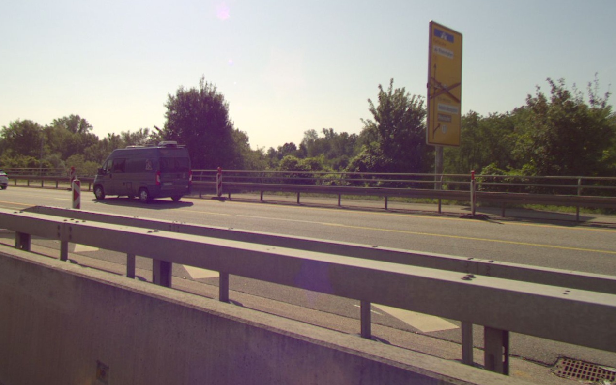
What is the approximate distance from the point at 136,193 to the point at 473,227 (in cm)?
1369

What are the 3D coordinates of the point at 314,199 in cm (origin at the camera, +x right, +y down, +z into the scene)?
(24, 32, 2328)

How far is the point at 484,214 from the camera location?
57.2 feet

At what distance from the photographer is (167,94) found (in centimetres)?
3029

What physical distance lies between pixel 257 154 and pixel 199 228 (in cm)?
1791

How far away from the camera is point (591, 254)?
10522 mm

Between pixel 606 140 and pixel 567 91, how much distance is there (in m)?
2.44

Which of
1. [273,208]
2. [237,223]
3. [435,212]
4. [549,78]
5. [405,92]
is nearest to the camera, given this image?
[237,223]

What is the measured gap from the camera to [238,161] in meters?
30.2

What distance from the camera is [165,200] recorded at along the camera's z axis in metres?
19.7

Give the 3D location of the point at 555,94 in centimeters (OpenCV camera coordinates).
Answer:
(1008, -396, 2119)

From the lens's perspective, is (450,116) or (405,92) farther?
(405,92)

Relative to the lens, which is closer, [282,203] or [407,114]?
[282,203]

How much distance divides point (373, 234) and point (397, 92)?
16.0 metres

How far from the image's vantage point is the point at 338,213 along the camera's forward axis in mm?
17466

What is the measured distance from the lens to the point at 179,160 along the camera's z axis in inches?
765

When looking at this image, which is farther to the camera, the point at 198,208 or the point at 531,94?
the point at 531,94

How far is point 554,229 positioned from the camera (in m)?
14.0

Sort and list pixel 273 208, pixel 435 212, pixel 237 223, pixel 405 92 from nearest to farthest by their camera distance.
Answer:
pixel 237 223
pixel 435 212
pixel 273 208
pixel 405 92

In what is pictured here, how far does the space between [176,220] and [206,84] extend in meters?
17.7

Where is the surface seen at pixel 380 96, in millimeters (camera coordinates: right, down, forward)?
(3811, -5024, 26358)

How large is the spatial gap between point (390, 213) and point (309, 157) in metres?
14.1

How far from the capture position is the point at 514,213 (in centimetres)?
1787
